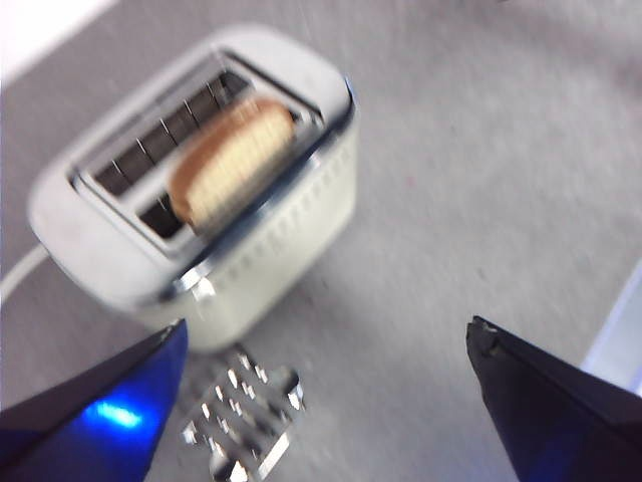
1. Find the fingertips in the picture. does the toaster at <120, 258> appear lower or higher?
Higher.
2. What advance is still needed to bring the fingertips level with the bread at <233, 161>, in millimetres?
187 millimetres.
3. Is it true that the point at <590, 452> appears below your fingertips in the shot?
Yes.
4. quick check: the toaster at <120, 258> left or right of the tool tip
Left.
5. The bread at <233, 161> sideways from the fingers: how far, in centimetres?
Left: 6.3 centimetres.
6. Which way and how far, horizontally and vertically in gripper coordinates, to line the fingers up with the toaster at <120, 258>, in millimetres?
Left: 142 millimetres, down: 49 millimetres.
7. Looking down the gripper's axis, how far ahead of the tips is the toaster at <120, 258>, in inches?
6.8 inches.
